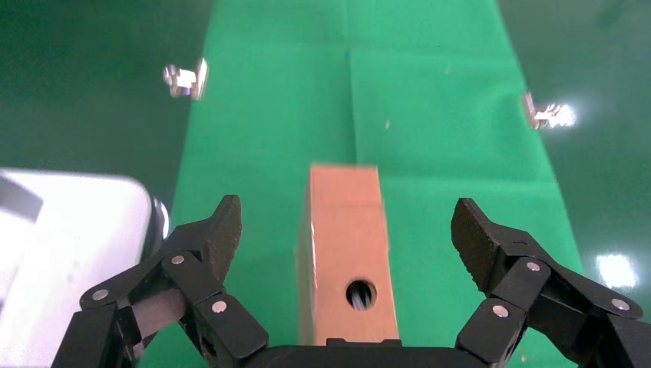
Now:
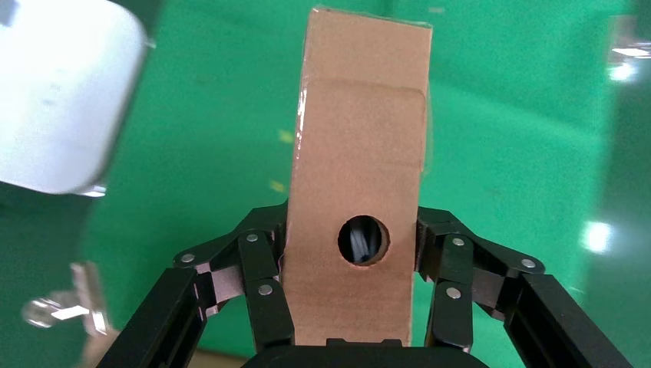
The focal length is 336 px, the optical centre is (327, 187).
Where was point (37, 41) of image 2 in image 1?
[67, 225]
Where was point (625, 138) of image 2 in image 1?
[571, 180]
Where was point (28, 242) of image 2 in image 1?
out of view
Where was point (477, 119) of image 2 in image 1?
[447, 197]
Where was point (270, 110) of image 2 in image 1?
[273, 233]
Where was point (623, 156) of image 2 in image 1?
[577, 194]
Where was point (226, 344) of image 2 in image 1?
out of view
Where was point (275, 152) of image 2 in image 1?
[285, 269]
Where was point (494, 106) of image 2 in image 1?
[457, 183]
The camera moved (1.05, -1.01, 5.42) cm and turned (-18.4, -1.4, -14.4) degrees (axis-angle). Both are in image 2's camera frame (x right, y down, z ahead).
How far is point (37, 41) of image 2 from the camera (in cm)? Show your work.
Match in image 1: (67, 225)
Lens distortion: small
With the camera's turn undone = (67, 225) rotated by (18.4, 1.4, 14.4) degrees = (81, 50)
Disparity in x = 81 − 37 = 44 px
Pixels from centre = 81 − 327 = -246 px
Depth = (focal length × move right − pixels from centre × move ahead) ÷ disparity = (336 × 1.05 − (-246) × 5.42) ÷ 44 = (352.8 − (-1333.32)) ÷ 44 = 1686.12 ÷ 44 = 38.3 cm
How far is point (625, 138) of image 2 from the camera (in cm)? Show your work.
Match in image 1: (571, 180)
Lens distortion: small
With the camera's turn undone = (571, 180) rotated by (18.4, 1.4, 14.4) degrees = (599, 135)
Disparity in x = 599 − 625 = -26 px
Pixels from centre = 599 − 327 = 272 px
Depth = (focal length × move right − pixels from centre × move ahead) ÷ disparity = (336 × 1.05 − 272 × 5.42) ÷ (-26) = (352.8 − 1474.24) ÷ (-26) = -1121.44 ÷ (-26) = 43.1 cm
